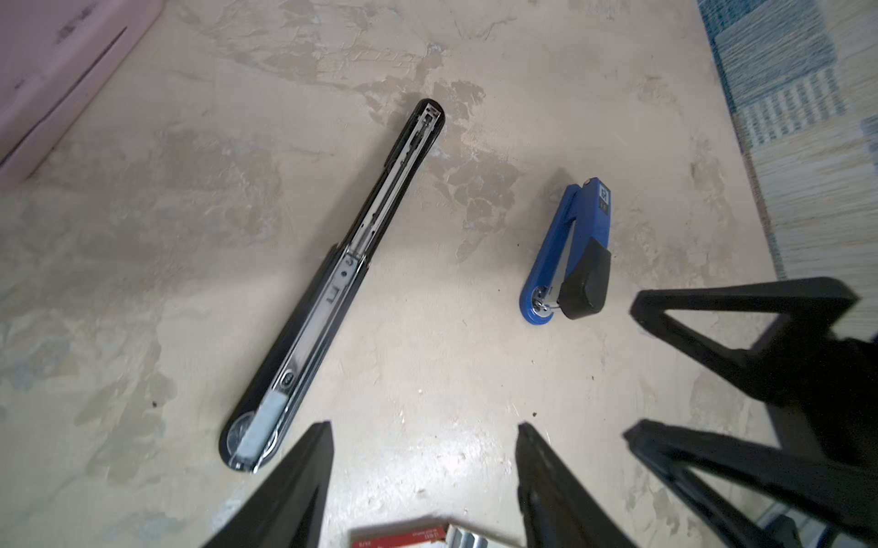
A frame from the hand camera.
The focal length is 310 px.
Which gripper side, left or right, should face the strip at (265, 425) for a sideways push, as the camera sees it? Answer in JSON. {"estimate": "left"}
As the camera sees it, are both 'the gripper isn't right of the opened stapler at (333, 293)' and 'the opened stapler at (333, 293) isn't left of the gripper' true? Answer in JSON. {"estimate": "no"}
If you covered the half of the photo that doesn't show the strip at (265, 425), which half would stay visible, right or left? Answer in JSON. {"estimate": "left"}
